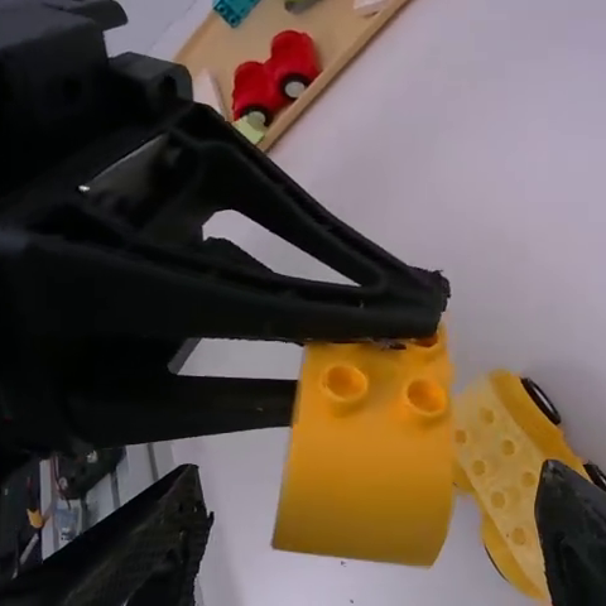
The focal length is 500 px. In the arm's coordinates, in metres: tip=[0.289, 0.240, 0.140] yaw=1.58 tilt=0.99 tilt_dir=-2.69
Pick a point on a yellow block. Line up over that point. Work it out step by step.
Yellow block: at (366, 485)
Where the gripper would land: (371, 490)
Error right in the picture ≈ 0.003 m
Error up in the picture ≈ 0.001 m
Picture right, in the arm's axes = (cos(yaw), sin(yaw)) = (cos(1.58), sin(1.58)) = (-0.009, 1.000)
Picture up, in the arm's axes = (-sin(yaw), cos(yaw)) = (-1.000, -0.009)
Move = error right * picture right + error up * picture up = 0.003 * (-0.009, 1.000) + 0.001 * (-1.000, -0.009) = (-0.001, 0.003) m
New position = tip + move = (0.289, 0.240) + (-0.001, 0.003) = (0.288, 0.243) m
Length of the move = sqrt((-0.001)^2 + 0.003^2) = 0.003 m
Lined up before the move (within 0.02 m)? 0.003 < 0.02, so yes
